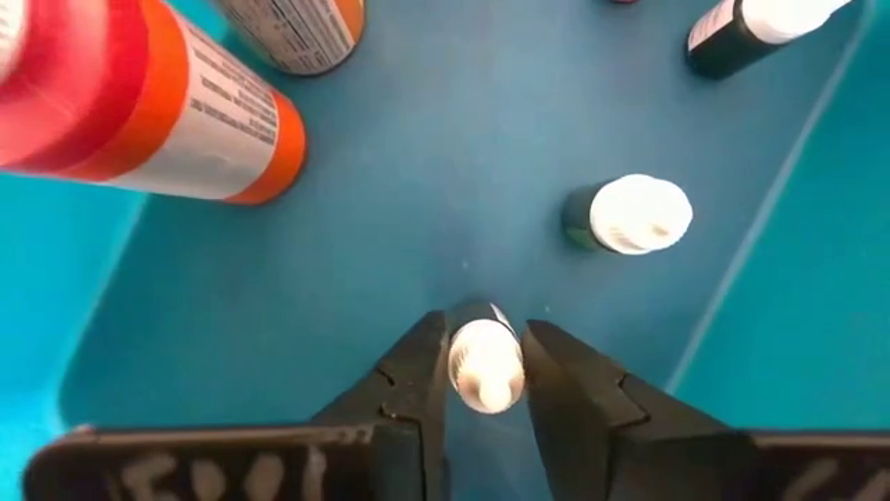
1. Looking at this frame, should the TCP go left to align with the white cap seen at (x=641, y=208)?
no
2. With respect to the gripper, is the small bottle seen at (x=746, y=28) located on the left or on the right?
right
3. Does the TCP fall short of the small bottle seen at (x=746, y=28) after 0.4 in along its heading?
yes
